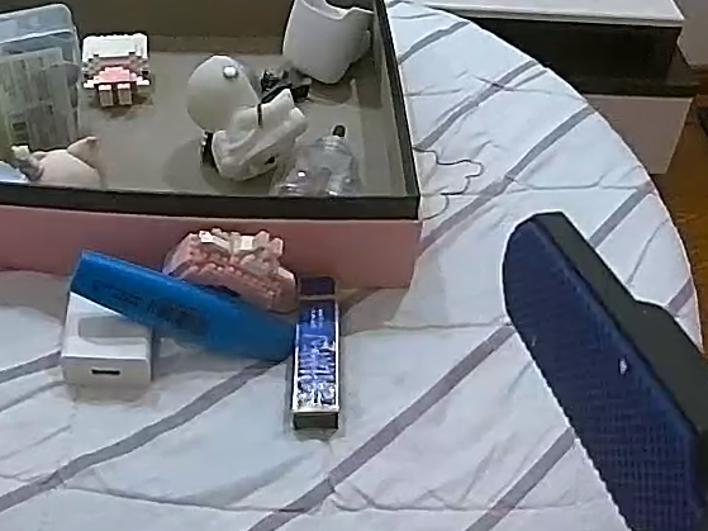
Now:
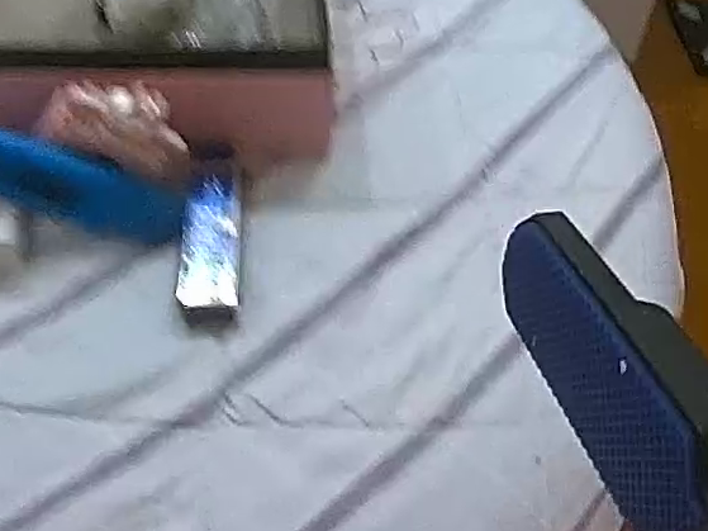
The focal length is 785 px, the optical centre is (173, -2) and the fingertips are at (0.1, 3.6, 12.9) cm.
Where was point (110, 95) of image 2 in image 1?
[236, 240]
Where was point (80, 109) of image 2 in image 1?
[208, 250]
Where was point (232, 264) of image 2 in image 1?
[334, 378]
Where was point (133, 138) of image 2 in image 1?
[252, 274]
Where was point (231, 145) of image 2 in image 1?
[331, 278]
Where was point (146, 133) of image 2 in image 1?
[263, 270]
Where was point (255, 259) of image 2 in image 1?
[352, 374]
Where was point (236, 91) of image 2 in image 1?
[335, 233]
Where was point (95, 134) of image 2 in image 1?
[221, 271]
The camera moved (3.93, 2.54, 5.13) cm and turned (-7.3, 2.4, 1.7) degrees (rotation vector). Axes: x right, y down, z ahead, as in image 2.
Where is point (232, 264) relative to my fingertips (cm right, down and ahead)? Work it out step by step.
In image 1: (334, 378)
Lens distortion: too large to triangulate
Depth ≈ 27.0 cm
Right of the camera ≈ 2.1 cm
Down from the camera ≈ 9.5 cm
Offset = (right, down, depth) - fingertips = (2.1, 9.5, 27.0) - (0.1, 3.6, 12.9) = (2.0, 5.9, 14.1) cm
Is that point where the fingertips would close? no
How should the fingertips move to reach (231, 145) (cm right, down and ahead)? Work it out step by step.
In image 1: (331, 278)
Lens distortion: too large to triangulate
Depth ≈ 31.8 cm
Right of the camera = (x - centre x) · depth / focal length = (231 - 173) · 31.8 / 785 = 2.3 cm
Down from the camera = (y - centre y) · depth / focal length = (145 - (-2)) · 31.8 / 785 = 6.0 cm
Offset = (right, down, depth) - fingertips = (2.3, 6.0, 31.8) - (0.1, 3.6, 12.9) = (2.2, 2.4, 18.9) cm
Is that point where the fingertips would close? no
